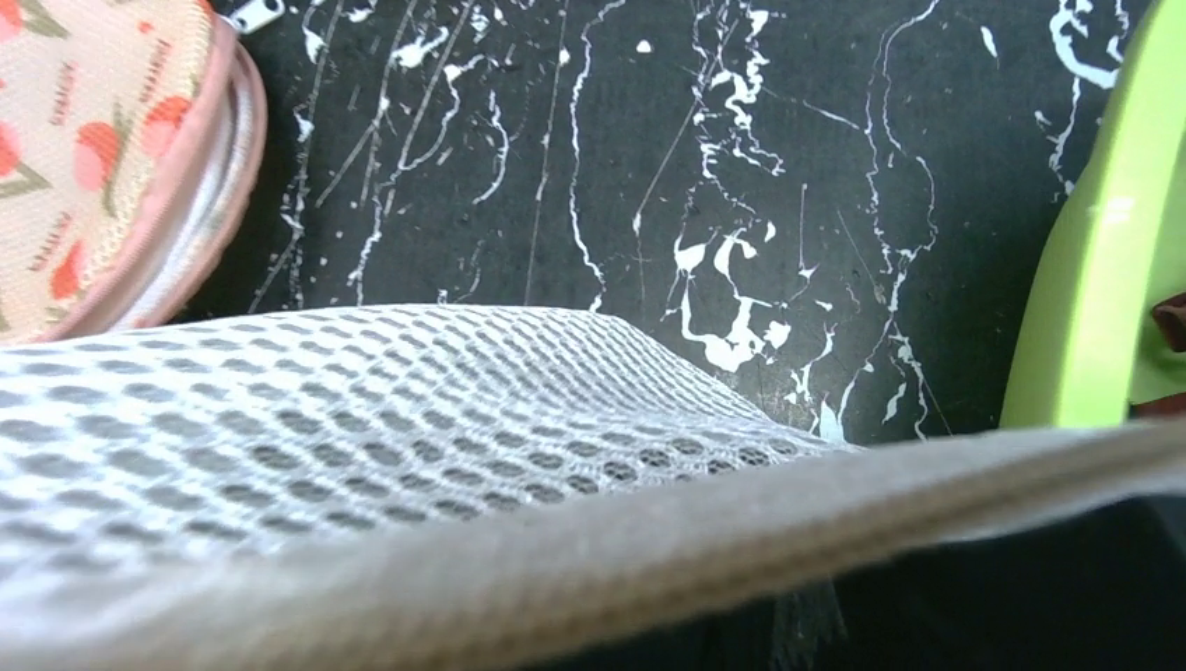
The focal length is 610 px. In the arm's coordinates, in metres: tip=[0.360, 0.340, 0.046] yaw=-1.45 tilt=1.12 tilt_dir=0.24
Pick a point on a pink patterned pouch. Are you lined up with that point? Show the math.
Pink patterned pouch: pixel (129, 77)
Where the gripper would land, going straight down: (586, 422)
Error right in the picture ≈ -0.145 m
Error up in the picture ≈ 0.112 m
Picture right, in the arm's axes = (cos(yaw), sin(yaw)) = (cos(-1.45), sin(-1.45)) = (0.121, -0.993)
Picture up, in the arm's axes = (-sin(yaw), cos(yaw)) = (0.993, 0.121)
Move = error right * picture right + error up * picture up = -0.145 * (0.121, -0.993) + 0.112 * (0.993, 0.121) = (0.094, 0.158) m
Goal = tip + move = (0.360, 0.340) + (0.094, 0.158) = (0.454, 0.498) m
Length of the move = sqrt(0.094^2 + 0.158^2) = 0.184 m
Lined up (within 0.02 m)? 0.184 >= 0.02, so no
